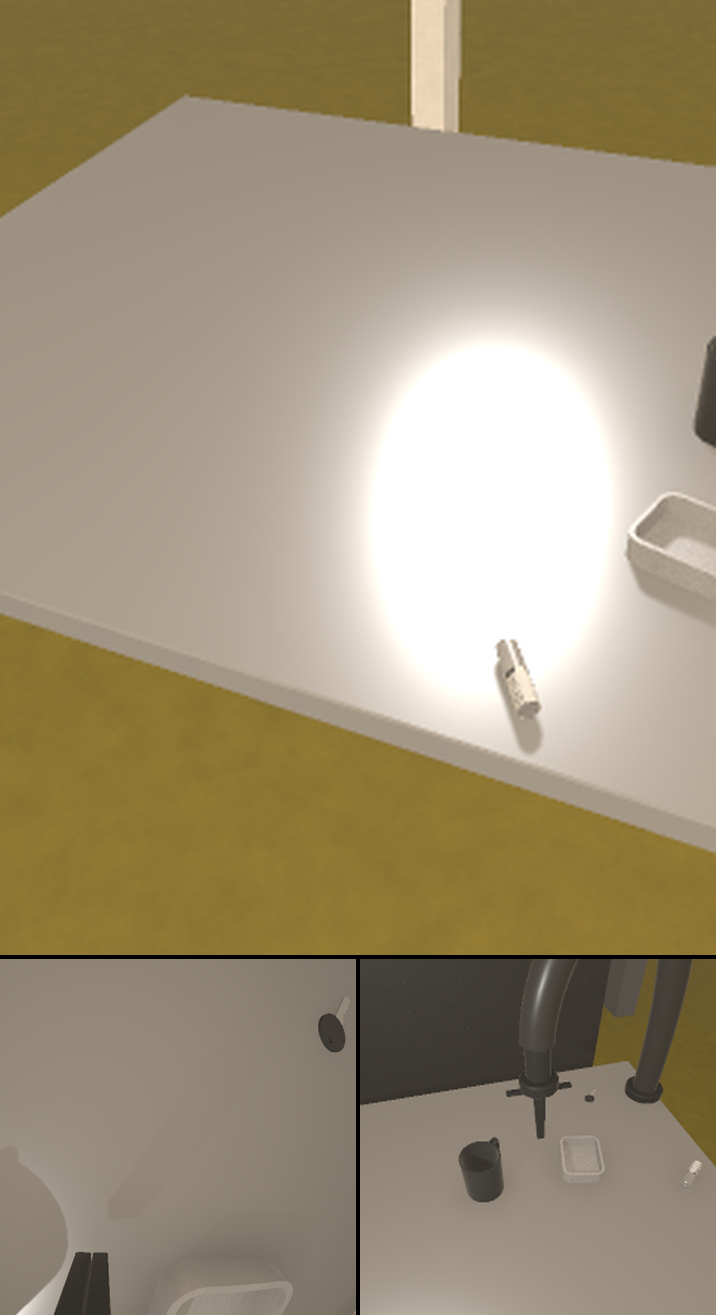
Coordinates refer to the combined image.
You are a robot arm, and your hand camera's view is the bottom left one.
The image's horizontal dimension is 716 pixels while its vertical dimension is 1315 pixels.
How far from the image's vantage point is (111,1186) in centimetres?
12.0

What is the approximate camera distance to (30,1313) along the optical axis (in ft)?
0.384

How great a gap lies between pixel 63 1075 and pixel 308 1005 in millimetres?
147

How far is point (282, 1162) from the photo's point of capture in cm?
14.5

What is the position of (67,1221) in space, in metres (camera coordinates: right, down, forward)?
(-0.052, 0.041, 0.116)

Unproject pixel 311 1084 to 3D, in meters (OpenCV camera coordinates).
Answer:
(0.080, -0.030, 0.145)

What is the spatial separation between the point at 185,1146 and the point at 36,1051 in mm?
82

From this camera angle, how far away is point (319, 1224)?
0.537ft

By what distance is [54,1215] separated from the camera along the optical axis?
0.114 metres

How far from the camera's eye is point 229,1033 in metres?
0.126

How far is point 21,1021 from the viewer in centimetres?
9.8

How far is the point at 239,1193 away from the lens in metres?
0.139

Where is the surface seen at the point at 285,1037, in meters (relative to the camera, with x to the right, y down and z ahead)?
(0.063, -0.054, 0.136)

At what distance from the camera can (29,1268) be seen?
11.4 cm
